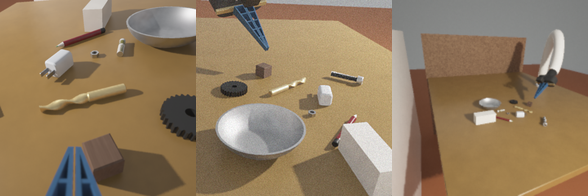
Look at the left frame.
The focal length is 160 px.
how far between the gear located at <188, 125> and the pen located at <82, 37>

Approximately 235 mm.

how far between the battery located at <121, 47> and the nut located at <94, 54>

Approximately 43 mm.

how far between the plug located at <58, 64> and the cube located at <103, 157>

Approximately 147 mm.

